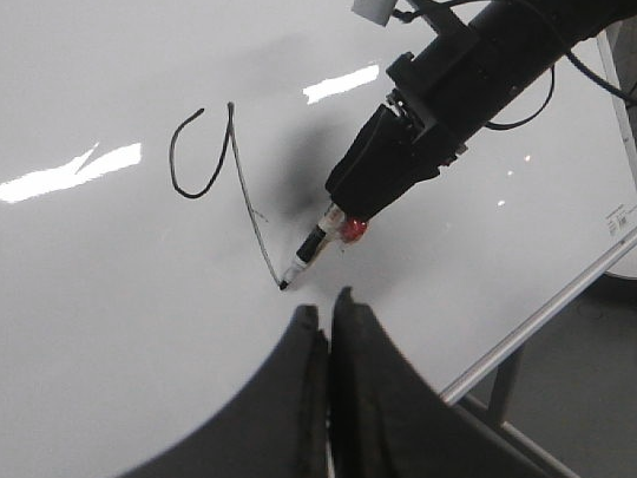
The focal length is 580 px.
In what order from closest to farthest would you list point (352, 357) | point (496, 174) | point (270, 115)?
point (352, 357), point (270, 115), point (496, 174)

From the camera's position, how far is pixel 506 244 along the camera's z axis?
1.898ft

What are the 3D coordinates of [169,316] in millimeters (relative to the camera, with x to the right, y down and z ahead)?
(-99, 51, 390)

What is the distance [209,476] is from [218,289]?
352 millimetres

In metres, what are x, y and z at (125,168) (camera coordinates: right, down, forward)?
(-0.124, -0.046, 0.377)

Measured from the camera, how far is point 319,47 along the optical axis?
45.8cm

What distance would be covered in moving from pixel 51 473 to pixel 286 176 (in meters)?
0.244

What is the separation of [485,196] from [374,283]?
0.524 feet

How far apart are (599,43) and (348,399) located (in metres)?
0.724

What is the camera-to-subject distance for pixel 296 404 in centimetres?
8.3

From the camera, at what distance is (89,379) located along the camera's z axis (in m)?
0.362

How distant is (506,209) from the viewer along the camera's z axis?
57.8 cm

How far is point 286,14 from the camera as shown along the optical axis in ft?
1.445

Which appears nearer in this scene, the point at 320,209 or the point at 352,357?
the point at 352,357

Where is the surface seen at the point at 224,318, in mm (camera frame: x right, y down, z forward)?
(-66, 55, 411)

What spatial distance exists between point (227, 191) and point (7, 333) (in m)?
0.160

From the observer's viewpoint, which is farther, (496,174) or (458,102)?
(496,174)

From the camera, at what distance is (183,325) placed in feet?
1.297

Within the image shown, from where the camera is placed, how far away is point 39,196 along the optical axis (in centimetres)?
34.9

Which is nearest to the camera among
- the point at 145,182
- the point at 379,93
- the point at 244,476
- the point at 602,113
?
the point at 244,476

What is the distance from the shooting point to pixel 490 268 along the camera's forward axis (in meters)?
0.564

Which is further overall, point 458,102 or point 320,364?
point 458,102

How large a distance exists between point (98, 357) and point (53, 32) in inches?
7.82
